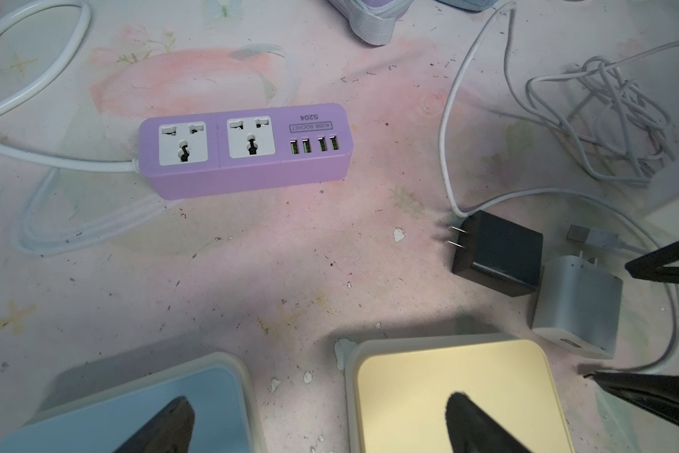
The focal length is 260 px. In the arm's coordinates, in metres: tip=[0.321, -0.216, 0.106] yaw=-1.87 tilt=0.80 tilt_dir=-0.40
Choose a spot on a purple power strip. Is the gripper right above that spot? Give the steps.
Purple power strip: at (245, 150)
Spot straight below the gripper: (305, 373)
Error right in the image ~ -0.048 m
Error up in the image ~ 0.144 m
Image right, in the arm's axes = (cos(yaw), sin(yaw)) = (cos(-1.87), sin(-1.87)) = (-0.295, -0.956)
Image up, in the arm's axes = (-sin(yaw), cos(yaw)) = (0.956, -0.295)
Move = error right * image right + error up * image up = -0.048 * (-0.295, -0.956) + 0.144 * (0.956, -0.295) = (0.152, 0.003) m
New position = tip + move = (0.321, -0.216) + (0.152, 0.003) = (0.473, -0.213) m
Length of the move = sqrt(0.152**2 + 0.003**2) = 0.152 m
Lined up (within 0.02 m)? 0.152 >= 0.02, so no
